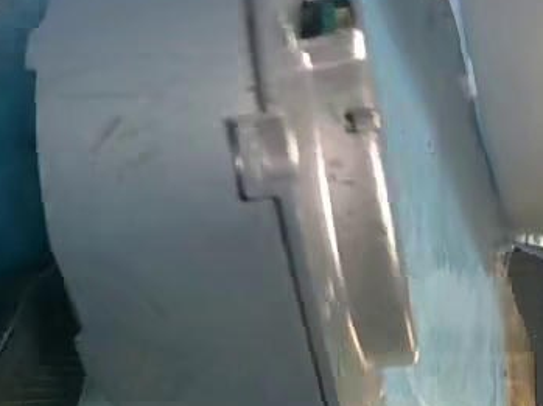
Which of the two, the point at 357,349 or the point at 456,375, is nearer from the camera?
the point at 357,349

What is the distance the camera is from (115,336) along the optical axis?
65mm

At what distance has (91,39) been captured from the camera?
0.07 m

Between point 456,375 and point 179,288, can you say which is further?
point 456,375

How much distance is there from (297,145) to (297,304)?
16mm

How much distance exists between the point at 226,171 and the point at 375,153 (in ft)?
0.06

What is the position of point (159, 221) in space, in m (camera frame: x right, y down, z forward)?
(-0.011, 0.002, 0.061)

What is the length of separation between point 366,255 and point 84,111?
0.04 meters

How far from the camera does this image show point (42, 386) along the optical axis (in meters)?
0.07

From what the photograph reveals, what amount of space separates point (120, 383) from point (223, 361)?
14 mm

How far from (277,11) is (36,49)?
0.094 ft

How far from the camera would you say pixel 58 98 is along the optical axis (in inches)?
2.66

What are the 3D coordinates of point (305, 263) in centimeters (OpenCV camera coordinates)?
(0.3, 0.6, 6.0)

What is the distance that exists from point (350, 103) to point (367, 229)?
0.046ft

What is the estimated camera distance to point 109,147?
62 mm

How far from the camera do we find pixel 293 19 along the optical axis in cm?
7.1

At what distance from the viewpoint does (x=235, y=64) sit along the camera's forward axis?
0.06 m

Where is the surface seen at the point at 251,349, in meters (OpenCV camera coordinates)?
(-0.002, 0.015, 0.063)

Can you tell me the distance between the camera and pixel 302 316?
0.201ft

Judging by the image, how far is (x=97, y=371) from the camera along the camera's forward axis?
0.07 meters
